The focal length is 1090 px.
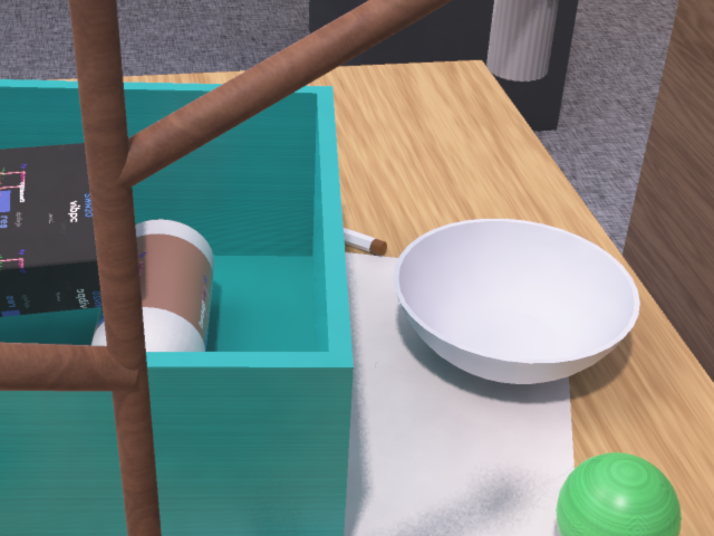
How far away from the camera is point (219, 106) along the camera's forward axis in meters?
0.244

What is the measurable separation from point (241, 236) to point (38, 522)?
0.263 meters

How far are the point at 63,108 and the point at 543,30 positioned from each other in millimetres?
426

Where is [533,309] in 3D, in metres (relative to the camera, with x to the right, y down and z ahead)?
(0.109, 0.026, 0.673)

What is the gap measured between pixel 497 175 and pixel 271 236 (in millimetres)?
203

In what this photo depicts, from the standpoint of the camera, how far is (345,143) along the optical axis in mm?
848

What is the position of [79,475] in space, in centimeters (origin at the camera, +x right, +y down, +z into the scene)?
(-11.9, 8.9, 46.9)

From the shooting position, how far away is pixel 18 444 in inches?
17.99

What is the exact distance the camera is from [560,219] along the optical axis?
0.771m

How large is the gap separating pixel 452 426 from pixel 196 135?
0.376m

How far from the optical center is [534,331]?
0.656m

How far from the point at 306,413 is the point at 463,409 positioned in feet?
0.553

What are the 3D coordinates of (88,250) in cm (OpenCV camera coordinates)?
(-13.2, -0.9, 53.8)

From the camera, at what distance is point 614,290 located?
64.5cm

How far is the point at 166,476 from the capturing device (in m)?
0.472

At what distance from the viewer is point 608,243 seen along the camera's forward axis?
2.453ft

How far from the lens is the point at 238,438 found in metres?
0.461
